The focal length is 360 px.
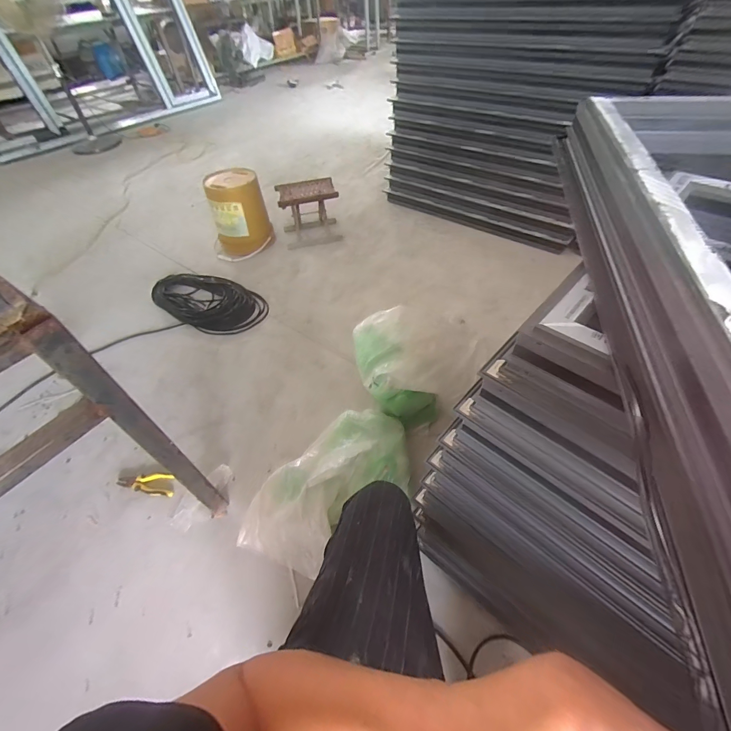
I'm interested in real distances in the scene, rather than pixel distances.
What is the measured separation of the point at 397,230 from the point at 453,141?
0.513 meters

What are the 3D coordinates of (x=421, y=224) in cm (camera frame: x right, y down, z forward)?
(32.2, -80.5, 205.3)

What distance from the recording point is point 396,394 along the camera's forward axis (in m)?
1.044

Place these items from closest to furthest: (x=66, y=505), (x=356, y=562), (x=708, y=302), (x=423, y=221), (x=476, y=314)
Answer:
(x=708, y=302), (x=356, y=562), (x=66, y=505), (x=476, y=314), (x=423, y=221)

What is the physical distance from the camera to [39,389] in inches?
51.49

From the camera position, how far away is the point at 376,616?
1.568 ft

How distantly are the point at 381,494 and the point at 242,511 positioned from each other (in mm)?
614

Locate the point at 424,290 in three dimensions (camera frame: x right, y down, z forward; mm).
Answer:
(279, -356, 1698)

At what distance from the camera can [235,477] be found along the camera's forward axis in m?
1.096

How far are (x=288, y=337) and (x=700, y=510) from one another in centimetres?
140.9

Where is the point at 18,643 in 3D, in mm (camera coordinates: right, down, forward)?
(-822, 658, 850)

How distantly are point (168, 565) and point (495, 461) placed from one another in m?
0.905

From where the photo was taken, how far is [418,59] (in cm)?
168.7

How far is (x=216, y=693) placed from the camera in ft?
0.949

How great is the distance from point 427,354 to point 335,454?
0.392 meters

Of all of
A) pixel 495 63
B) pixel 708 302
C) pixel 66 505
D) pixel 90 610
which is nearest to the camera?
pixel 708 302

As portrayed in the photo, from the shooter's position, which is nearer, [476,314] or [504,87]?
[476,314]

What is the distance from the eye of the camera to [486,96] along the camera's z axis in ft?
5.500

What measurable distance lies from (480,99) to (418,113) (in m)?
0.319

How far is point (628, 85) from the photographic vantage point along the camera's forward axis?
1.348 m

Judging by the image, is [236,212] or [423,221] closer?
[236,212]

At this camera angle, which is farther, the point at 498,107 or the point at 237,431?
the point at 498,107

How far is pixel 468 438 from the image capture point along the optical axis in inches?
20.64
